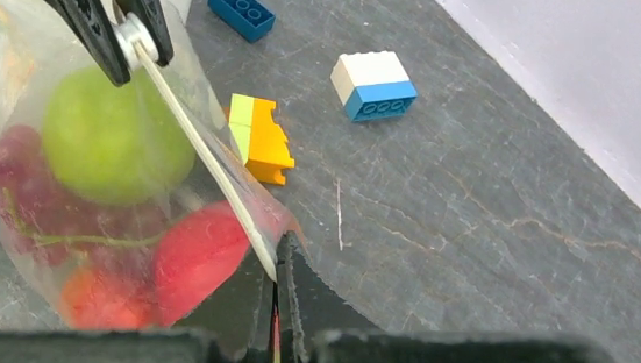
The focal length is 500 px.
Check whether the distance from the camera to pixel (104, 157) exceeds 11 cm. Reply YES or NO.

YES

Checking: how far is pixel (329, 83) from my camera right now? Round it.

About 51 cm from the camera.

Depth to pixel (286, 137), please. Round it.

I'd estimate 46 cm.

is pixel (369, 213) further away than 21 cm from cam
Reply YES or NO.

YES

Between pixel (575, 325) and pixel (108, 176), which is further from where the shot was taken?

Pixel (575, 325) is further.

